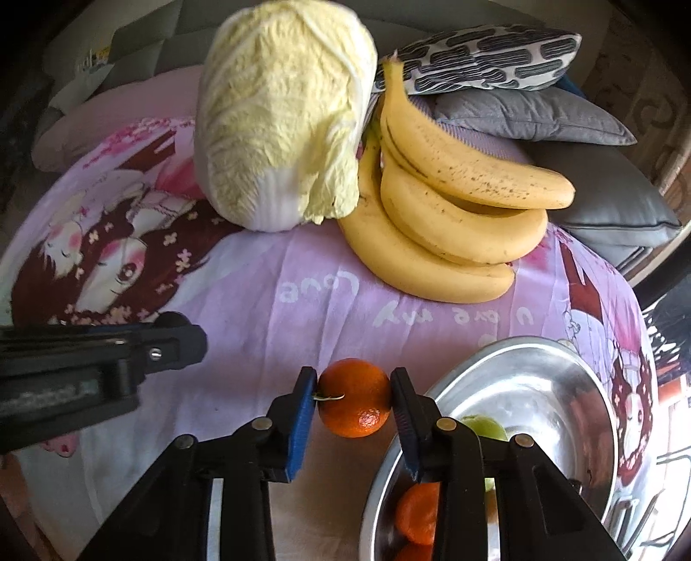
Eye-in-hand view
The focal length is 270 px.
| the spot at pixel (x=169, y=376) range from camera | 14cm. |
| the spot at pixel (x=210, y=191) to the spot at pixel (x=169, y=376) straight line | 13cm. |
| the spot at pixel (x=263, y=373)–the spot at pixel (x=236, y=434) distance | 8cm. |
